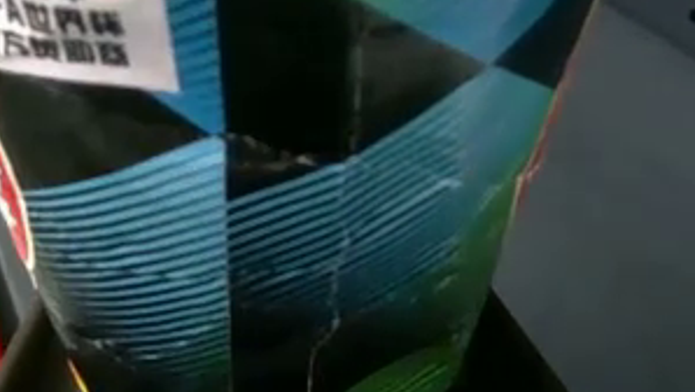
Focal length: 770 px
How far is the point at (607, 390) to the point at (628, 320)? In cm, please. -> About 2.8 cm.
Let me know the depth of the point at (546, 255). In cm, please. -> About 27.1 cm.
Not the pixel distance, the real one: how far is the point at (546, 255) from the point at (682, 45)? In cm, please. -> About 14.4 cm.
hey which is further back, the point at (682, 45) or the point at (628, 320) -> The point at (682, 45).
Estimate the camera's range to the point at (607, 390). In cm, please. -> About 23.5 cm.
